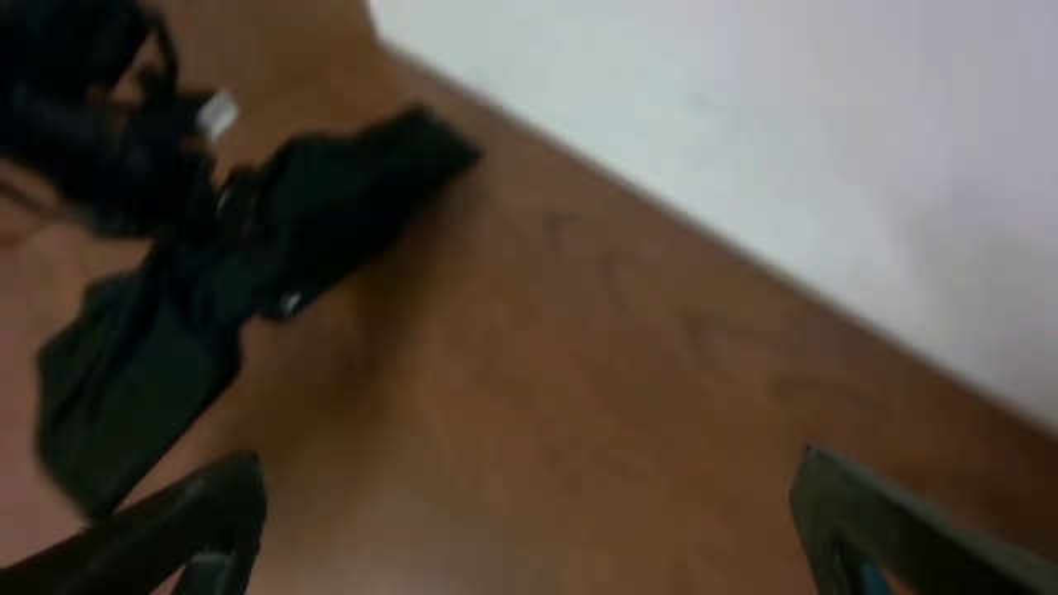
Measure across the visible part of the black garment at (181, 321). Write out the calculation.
Real size ≈ 54.2 cm
Opposite edges: (41, 456), (393, 119)
Size in pixels = sqrt((393 - 41)^2 + (456 - 119)^2) = 487 px
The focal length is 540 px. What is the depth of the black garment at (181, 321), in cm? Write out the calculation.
Depth = focal length * real size / size in pixels = 540 * 54.2 / 487 = 60.1 cm
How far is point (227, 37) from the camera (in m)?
0.971
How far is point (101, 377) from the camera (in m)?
0.555
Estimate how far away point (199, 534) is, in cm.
7.7
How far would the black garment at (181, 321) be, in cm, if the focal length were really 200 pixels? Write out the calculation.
Depth = focal length * real size / size in pixels = 200 * 54.2 / 487 = 22.3 cm
